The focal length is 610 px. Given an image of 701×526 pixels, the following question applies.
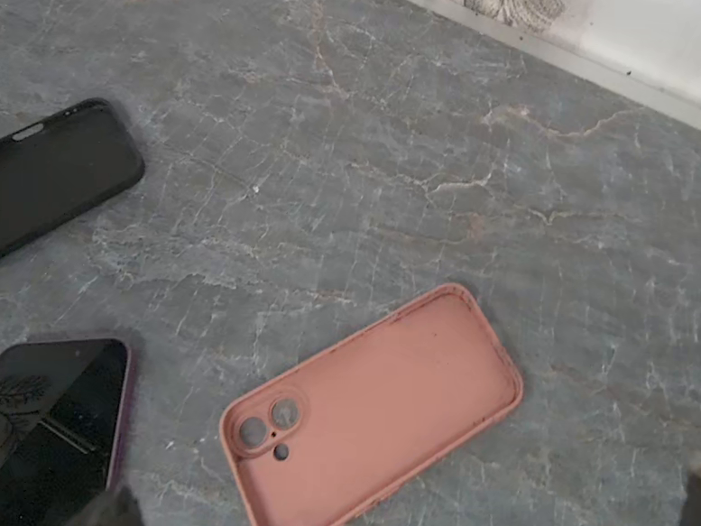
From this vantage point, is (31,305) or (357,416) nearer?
(357,416)

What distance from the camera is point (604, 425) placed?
1.071 feet

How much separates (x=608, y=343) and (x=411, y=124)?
18.3 cm

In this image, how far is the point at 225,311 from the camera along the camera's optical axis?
1.198 feet

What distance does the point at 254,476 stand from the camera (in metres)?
0.33

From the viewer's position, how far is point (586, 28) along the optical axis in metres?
0.44

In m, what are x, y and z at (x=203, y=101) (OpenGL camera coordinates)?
(-0.102, 0.108, -0.432)

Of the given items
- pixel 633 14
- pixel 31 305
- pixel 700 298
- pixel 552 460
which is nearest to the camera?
pixel 552 460

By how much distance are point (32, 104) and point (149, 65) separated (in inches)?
3.21

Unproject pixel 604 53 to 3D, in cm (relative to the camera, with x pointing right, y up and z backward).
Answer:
(20.0, 15.4, -44.9)

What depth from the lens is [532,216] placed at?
0.38 metres

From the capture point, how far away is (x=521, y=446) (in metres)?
0.33

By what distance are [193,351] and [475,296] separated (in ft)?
0.53

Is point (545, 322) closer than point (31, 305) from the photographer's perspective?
Yes

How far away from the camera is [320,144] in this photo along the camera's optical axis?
41.2 cm

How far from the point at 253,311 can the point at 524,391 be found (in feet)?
0.52

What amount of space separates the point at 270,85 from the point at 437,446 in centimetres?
25.6

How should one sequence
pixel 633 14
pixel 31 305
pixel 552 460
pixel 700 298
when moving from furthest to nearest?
pixel 633 14
pixel 31 305
pixel 700 298
pixel 552 460

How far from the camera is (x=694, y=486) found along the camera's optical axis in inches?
3.68

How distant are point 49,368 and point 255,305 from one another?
109 mm

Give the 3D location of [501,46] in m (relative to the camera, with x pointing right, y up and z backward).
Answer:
(0.116, 0.155, -0.442)

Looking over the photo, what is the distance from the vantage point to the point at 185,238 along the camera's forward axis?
387 mm

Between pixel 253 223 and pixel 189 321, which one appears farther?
pixel 253 223
